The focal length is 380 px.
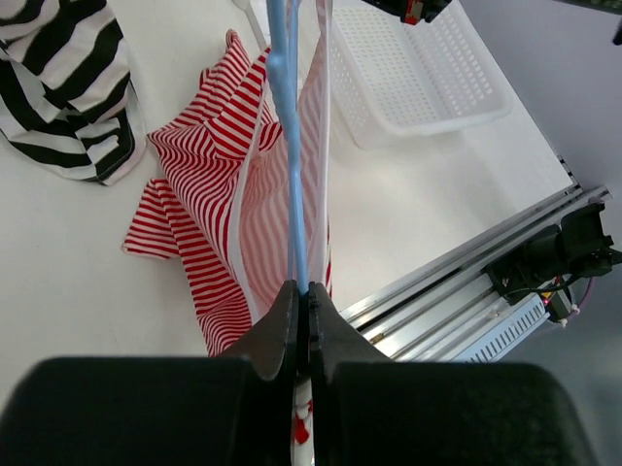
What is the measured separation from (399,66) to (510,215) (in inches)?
12.47

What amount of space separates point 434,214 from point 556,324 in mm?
267

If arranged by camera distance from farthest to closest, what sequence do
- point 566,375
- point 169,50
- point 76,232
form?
point 566,375, point 169,50, point 76,232

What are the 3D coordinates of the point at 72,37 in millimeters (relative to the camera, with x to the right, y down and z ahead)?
(-213, -177, 332)

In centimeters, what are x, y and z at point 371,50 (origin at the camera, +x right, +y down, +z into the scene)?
(10.0, -31.4, 63.6)

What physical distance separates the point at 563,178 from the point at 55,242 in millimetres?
829

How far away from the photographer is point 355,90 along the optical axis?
1.562 feet

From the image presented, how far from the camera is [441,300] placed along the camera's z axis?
526 millimetres

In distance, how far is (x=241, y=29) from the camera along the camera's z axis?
0.56m

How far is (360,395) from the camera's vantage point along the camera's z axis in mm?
32

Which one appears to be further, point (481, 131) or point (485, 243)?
point (481, 131)

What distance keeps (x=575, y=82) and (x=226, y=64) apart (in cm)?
68.9

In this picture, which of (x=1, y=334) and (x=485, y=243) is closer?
(x=1, y=334)

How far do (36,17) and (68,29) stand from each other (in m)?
0.07

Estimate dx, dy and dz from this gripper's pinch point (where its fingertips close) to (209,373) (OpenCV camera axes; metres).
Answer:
(-0.007, -0.007, -0.116)

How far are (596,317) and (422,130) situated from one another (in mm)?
464

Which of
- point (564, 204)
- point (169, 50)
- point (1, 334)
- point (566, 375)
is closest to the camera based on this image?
point (1, 334)

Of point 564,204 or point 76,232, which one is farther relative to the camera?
point 564,204

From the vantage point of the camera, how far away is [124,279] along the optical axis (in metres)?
0.39

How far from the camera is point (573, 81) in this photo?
0.74 metres

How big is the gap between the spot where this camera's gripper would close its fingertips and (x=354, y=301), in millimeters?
341

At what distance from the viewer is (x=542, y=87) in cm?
79.3

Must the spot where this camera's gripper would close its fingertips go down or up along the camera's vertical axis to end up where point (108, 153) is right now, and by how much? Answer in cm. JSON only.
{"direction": "up", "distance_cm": 10.9}

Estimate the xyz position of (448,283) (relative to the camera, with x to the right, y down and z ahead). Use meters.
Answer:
(0.194, 0.068, 0.539)

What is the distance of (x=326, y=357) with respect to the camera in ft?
0.24

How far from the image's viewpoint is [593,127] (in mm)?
745

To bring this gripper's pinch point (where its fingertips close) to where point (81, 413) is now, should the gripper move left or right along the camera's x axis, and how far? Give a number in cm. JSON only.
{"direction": "left", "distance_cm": 1.7}
